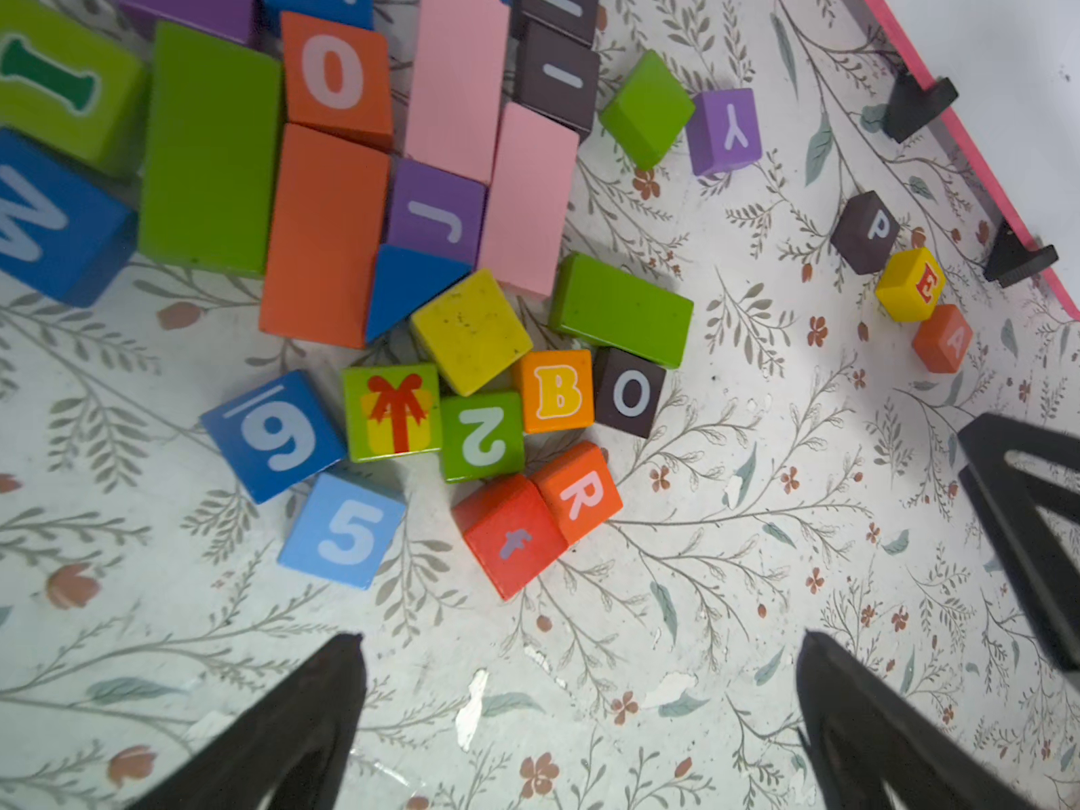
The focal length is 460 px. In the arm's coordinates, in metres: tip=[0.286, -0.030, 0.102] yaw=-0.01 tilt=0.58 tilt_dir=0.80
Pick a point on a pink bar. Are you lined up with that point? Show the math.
Pink bar: pixel (535, 146)
Going straight down, the gripper lands at: (507, 541)
Error right in the picture ≈ 0.015 m
Error up in the picture ≈ 0.134 m
Picture right, in the arm's axes = (cos(yaw), sin(yaw)) = (cos(-0.01), sin(-0.01)) = (1.000, -0.010)
Picture up, in the arm's axes = (-sin(yaw), cos(yaw)) = (0.010, 1.000)
Move = error right × picture right + error up × picture up = 0.015 × (1.000, -0.010) + 0.134 × (0.010, 1.000) = (0.016, 0.134) m
Goal = tip + move = (0.286, -0.030) + (0.016, 0.134) = (0.302, 0.104) m
Distance to move = √(0.016² + 0.134²) = 0.135 m
Lined up (within 0.02 m)? 0.135 ≥ 0.02, so no
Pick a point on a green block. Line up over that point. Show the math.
Green block: pixel (218, 99)
Going straight down, the gripper lands at: (507, 541)
Error right in the picture ≈ -0.079 m
Error up in the picture ≈ 0.128 m
Picture right, in the arm's axes = (cos(yaw), sin(yaw)) = (cos(-0.01), sin(-0.01)) = (1.000, -0.010)
Picture up, in the arm's axes = (-sin(yaw), cos(yaw)) = (0.010, 1.000)
Move = error right × picture right + error up × picture up = -0.079 × (1.000, -0.010) + 0.128 × (0.010, 1.000) = (-0.078, 0.129) m
Goal = tip + move = (0.286, -0.030) + (-0.078, 0.129) = (0.208, 0.099) m
Distance to move = √((-0.078)² + 0.129²) = 0.151 m
Already lined up (within 0.02 m)? 0.151 ≥ 0.02, so no
